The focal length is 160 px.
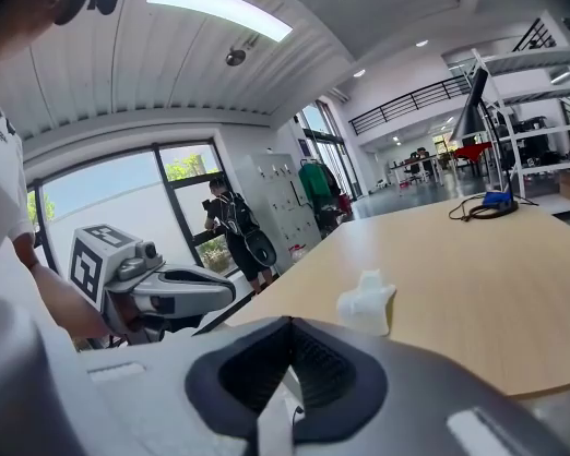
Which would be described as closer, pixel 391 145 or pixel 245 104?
pixel 245 104

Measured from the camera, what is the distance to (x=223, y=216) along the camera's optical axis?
1815mm

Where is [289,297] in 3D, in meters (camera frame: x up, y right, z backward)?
(-0.219, 0.015, -0.495)

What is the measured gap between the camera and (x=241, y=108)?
245.3 cm

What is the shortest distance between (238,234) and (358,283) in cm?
157.8

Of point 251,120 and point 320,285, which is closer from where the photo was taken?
point 320,285

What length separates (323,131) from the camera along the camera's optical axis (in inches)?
200.76

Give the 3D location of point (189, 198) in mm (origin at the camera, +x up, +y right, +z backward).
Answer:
(434, -1356, -2153)

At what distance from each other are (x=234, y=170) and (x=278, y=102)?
5.251ft

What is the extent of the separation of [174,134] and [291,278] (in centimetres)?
254.8

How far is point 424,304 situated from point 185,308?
408 mm

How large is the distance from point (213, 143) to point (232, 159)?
20.97 inches

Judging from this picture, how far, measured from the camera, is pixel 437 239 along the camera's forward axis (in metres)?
0.446

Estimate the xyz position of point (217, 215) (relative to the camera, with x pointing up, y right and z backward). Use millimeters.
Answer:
(148, -774, -1828)

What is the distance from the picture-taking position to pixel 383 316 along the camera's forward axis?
0.778ft

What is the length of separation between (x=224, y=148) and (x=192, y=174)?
61.5cm

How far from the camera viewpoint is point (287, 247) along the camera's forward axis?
223.9cm

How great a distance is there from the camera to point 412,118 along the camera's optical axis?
169.33 inches

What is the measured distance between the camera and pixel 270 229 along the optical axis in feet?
7.546

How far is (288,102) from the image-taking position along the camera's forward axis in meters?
2.620

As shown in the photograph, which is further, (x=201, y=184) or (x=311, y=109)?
(x=311, y=109)

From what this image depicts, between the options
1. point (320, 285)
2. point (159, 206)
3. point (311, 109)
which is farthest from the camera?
point (311, 109)

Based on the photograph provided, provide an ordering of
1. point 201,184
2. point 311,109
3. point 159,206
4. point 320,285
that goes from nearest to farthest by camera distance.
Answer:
point 320,285 < point 159,206 < point 201,184 < point 311,109
